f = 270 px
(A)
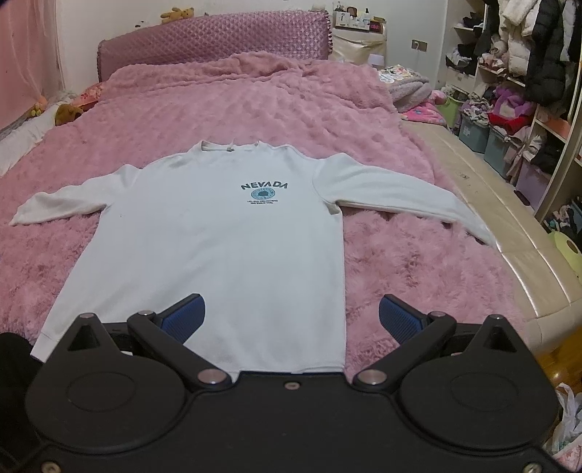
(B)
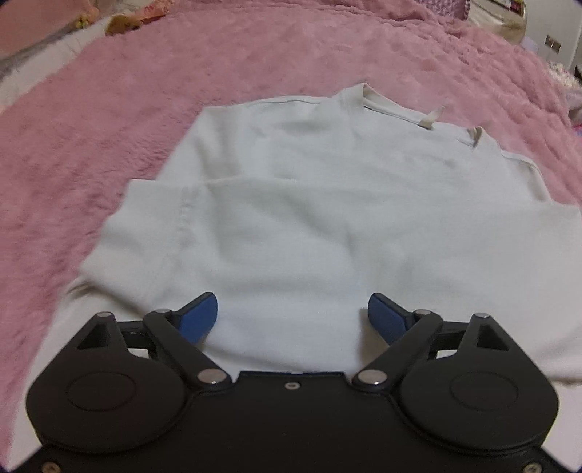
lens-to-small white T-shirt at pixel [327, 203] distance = 190 millimeters.
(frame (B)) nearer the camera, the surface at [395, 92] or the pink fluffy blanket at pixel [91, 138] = The pink fluffy blanket at pixel [91, 138].
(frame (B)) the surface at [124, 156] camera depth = 236 millimeters.
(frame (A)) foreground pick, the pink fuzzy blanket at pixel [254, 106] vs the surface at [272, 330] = The surface at [272, 330].
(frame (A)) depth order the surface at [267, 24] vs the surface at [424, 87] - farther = The surface at [267, 24].
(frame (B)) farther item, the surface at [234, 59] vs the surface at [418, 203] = The surface at [234, 59].
